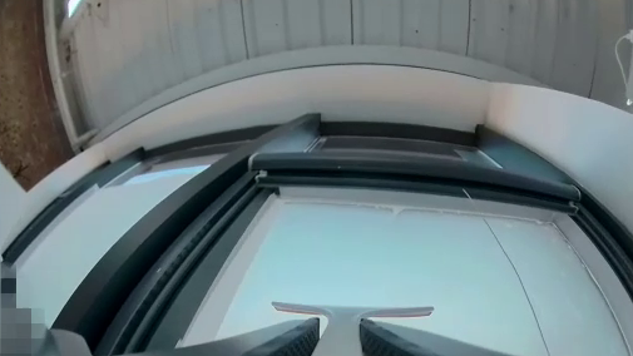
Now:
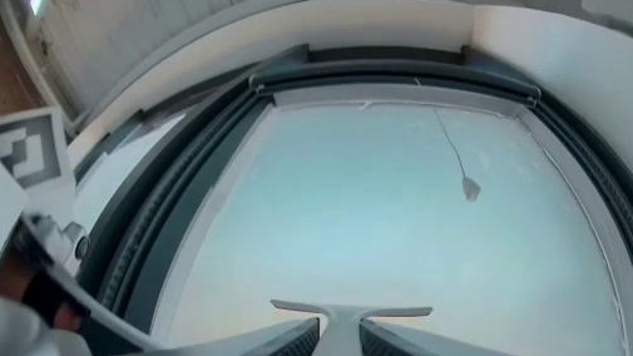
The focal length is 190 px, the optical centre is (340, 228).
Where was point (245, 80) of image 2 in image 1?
[244, 160]
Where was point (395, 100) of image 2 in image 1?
[428, 208]
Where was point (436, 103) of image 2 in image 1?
[474, 212]
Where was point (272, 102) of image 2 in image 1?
[275, 192]
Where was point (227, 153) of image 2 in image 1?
[206, 279]
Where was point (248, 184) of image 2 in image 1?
hidden
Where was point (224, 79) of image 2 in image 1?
[230, 138]
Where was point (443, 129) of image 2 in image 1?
[491, 259]
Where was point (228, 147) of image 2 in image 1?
[209, 269]
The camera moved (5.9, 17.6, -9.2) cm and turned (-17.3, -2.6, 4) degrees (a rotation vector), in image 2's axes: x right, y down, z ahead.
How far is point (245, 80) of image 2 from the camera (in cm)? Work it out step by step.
In image 1: (244, 160)
Lens distortion: too large to triangulate
Depth by eye: about 42.5 cm
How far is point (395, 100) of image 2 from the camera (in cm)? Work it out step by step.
In image 1: (428, 208)
Lens distortion: too large to triangulate
Depth by eye: about 45.6 cm
